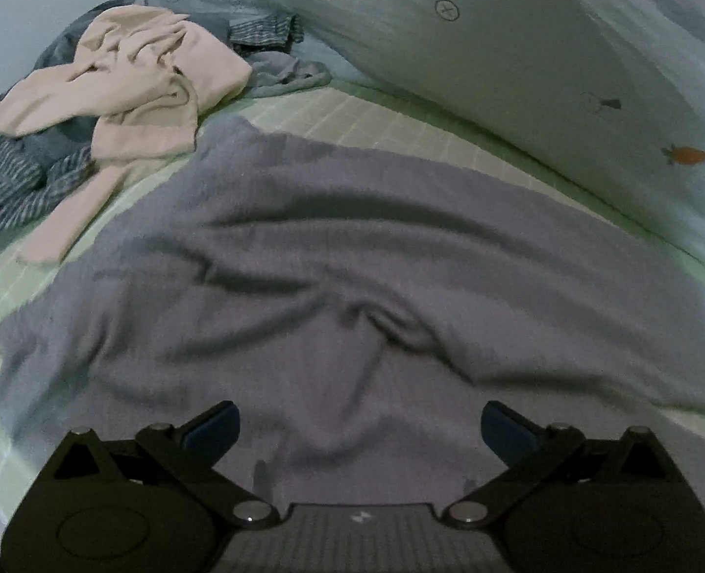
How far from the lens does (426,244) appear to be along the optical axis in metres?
0.267

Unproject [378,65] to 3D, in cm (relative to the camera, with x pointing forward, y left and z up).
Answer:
(46.8, -3.4, 32.9)

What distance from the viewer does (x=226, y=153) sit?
272 mm

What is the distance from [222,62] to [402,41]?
0.235 m

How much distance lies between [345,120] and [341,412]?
366 mm

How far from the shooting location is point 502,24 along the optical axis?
0.304m

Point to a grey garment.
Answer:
(311, 265)

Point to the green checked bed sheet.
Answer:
[370, 123]

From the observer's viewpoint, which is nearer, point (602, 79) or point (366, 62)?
point (602, 79)

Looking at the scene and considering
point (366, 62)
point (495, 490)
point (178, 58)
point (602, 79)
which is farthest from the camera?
point (366, 62)

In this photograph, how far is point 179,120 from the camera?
1.195 ft

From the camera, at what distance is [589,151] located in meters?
0.369

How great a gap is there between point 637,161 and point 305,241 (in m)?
0.412

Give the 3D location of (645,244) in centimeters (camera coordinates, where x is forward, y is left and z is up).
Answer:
(39.2, -41.2, 7.2)

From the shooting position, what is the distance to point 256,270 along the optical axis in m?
0.235

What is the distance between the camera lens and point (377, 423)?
197mm

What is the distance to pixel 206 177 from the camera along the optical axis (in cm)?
25.2

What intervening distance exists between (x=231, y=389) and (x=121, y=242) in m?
0.141

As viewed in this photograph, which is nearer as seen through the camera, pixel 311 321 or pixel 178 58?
pixel 311 321
